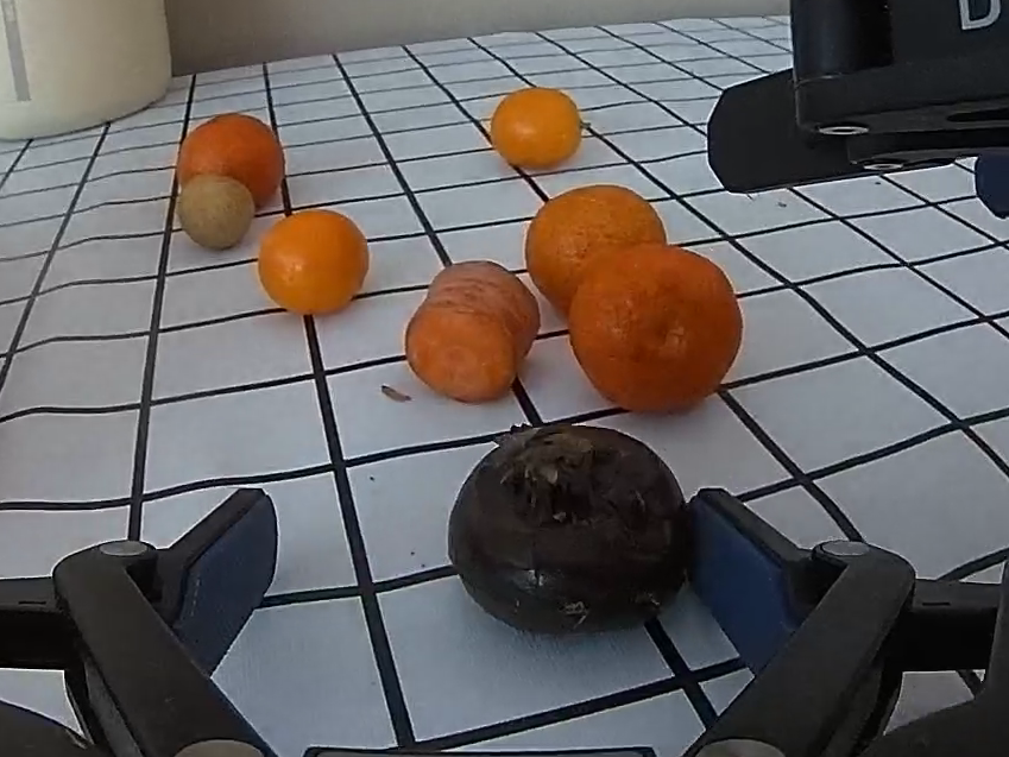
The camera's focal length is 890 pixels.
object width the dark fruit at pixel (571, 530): 0.038 metres
